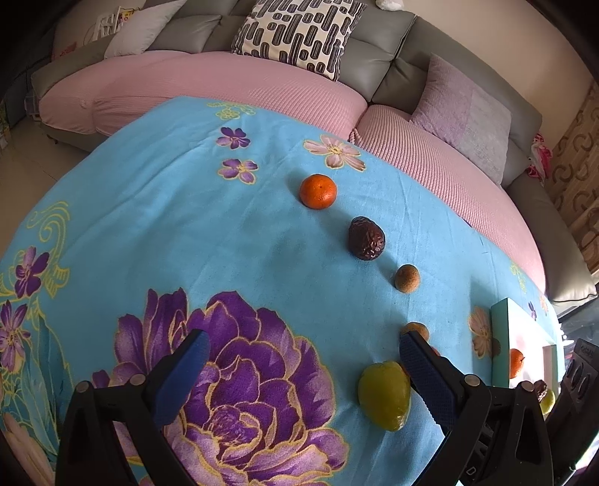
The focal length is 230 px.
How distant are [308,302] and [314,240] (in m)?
0.06

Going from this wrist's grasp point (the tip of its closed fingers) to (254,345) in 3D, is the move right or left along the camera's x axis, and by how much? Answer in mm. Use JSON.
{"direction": "left", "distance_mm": 31}

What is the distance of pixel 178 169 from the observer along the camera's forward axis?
18.7 cm

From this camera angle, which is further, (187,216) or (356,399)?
(187,216)

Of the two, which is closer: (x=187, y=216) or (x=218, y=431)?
(x=218, y=431)

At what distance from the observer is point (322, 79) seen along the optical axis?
0.52m

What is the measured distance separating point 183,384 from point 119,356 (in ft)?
0.24

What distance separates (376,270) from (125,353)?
8.33 inches

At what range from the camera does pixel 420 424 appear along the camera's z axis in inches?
5.37

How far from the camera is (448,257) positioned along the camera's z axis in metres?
0.25

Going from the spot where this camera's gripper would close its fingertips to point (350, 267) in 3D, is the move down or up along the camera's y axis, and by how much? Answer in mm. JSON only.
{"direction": "up", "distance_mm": 31}

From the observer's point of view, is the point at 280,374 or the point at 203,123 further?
the point at 203,123

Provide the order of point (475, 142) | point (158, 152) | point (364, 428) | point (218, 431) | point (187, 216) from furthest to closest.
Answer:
point (475, 142) > point (158, 152) > point (187, 216) > point (364, 428) > point (218, 431)

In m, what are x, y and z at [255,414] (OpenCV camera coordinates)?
(-0.029, 0.091, 0.116)

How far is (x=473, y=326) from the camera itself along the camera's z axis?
8.25 inches

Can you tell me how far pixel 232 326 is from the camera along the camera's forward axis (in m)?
0.14

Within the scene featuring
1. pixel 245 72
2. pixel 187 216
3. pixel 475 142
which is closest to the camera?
pixel 187 216

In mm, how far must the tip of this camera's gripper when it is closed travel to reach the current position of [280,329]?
25

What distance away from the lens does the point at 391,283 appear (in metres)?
0.20

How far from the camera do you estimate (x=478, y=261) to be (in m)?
0.27

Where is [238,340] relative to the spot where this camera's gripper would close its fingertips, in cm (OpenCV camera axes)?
(-4.1, 1.4, 0.5)

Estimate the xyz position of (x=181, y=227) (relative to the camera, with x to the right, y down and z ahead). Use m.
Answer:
(-0.096, -0.028, 0.161)

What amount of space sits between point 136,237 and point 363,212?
0.22 metres

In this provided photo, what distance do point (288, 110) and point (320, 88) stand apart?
0.698ft

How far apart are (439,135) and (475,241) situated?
44.5 centimetres

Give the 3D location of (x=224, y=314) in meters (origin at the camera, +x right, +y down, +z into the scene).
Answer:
(-0.051, 0.033, 0.141)

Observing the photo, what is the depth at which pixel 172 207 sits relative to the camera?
0.548 feet
